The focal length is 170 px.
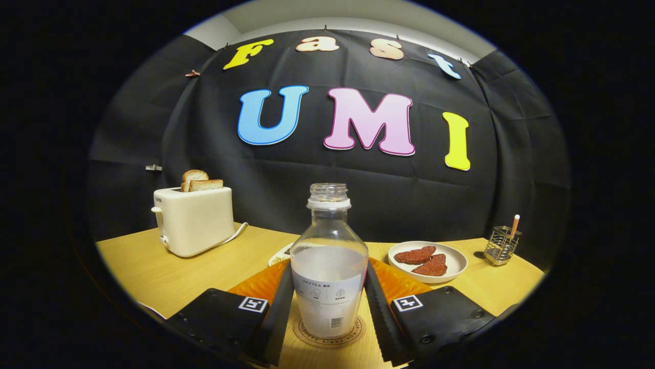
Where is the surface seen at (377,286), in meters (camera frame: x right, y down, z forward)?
(0.031, 0.075, 0.094)

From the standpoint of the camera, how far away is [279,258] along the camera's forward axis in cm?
28.5

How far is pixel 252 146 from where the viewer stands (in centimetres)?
60.2

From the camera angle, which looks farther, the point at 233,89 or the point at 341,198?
the point at 233,89

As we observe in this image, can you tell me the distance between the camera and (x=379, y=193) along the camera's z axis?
588mm

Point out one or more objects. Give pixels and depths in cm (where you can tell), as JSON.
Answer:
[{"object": "bottle", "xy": [329, 266], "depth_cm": 10.1}, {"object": "small wire holder", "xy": [501, 245]}, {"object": "coaster", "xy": [330, 336]}, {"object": "cream two-slot toaster", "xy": [193, 220], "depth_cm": 26.7}, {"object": "light wooden desk", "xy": [153, 271]}]

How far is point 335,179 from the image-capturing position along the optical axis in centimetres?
59.2

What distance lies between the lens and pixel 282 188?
23.91 inches

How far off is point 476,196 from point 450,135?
0.342m

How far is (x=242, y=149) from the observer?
60.5 centimetres

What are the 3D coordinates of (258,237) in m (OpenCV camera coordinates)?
(-0.212, 0.150, 0.430)

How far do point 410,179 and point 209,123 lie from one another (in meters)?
0.968

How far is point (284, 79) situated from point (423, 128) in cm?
64.8

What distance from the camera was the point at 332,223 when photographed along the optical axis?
0.380 feet

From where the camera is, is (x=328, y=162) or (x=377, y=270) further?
(x=328, y=162)

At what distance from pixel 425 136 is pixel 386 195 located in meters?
0.321

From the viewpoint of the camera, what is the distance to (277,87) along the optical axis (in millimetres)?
577
